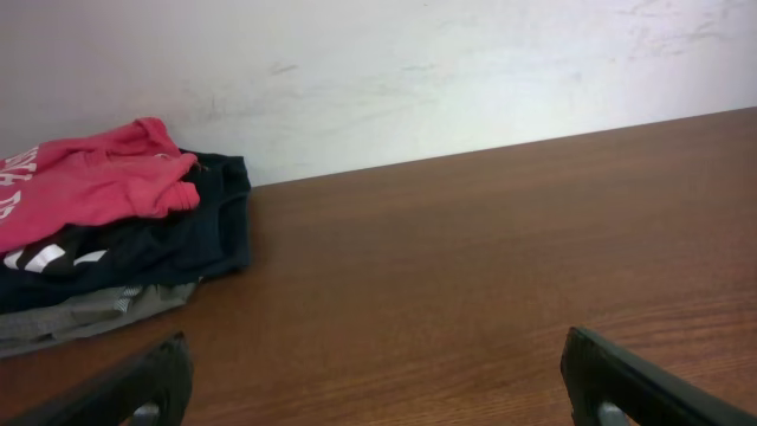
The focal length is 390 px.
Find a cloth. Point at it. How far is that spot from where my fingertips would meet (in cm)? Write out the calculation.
Where the fingertips would meet: pixel (376, 349), depth ~ 9.5 cm
Cloth: pixel (96, 312), depth ~ 34.8 cm
Ahead = object depth - fingertip depth = 34.8 - 9.5 = 25.3 cm
Right of the fingertips ~ -25.9 cm
Down from the fingertips ~ 5.7 cm
Distance = sqrt(ahead**2 + right**2 + down**2) = sqrt(25.3**2 + (-25.9)**2 + 5.7**2) = 36.7 cm
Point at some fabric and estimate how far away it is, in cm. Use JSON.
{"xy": [187, 246], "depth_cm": 37.4}
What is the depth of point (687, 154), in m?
0.54
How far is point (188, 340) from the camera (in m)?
0.34
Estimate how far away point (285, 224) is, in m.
0.50
